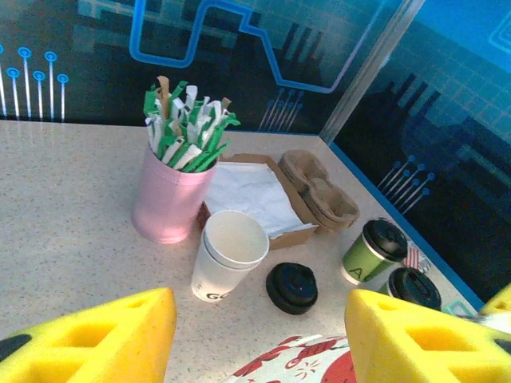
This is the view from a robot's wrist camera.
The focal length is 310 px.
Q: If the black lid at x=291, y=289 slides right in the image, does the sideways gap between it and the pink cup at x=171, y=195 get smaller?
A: no
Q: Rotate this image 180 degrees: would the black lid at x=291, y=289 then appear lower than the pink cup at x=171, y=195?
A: no
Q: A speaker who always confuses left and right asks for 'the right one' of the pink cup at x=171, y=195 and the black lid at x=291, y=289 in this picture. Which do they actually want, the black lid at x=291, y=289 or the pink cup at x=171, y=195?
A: the pink cup
